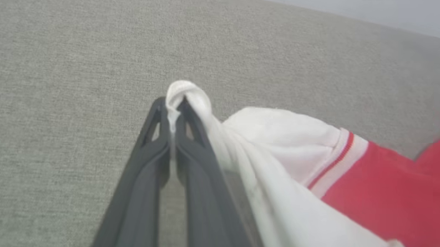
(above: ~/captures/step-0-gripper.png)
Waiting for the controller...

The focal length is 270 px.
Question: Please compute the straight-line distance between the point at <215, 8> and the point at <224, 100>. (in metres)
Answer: 0.161 m.

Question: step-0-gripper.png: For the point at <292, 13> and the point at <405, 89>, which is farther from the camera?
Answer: The point at <292, 13>.

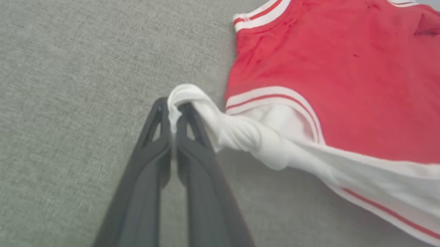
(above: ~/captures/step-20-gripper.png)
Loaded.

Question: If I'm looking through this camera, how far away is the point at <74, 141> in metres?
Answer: 0.136 m.

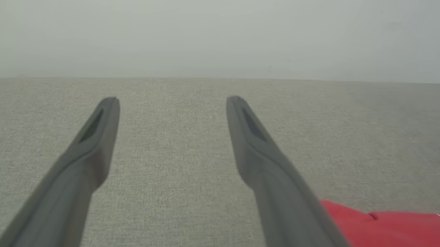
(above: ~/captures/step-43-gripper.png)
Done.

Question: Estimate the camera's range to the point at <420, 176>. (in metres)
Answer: 0.324 m.

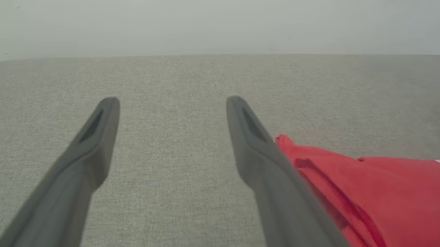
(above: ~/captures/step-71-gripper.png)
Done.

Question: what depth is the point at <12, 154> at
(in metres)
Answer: 0.253 m.

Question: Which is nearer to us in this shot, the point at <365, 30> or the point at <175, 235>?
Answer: The point at <175, 235>.

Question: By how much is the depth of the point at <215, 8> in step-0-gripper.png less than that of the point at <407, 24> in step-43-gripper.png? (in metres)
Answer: 0.326 m.

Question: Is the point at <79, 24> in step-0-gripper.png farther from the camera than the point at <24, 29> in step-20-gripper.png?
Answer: Yes.

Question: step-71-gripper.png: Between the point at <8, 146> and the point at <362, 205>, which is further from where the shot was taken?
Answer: The point at <8, 146>.

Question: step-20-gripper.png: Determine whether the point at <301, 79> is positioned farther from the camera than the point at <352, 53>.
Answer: No.

